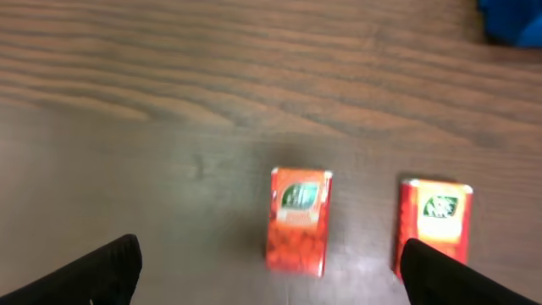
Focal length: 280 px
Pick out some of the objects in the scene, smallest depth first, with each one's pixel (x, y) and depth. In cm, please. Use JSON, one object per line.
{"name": "orange tic tac box", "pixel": [436, 213], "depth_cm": 16.6}
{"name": "orange tic tac box", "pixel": [297, 234], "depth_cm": 16.8}

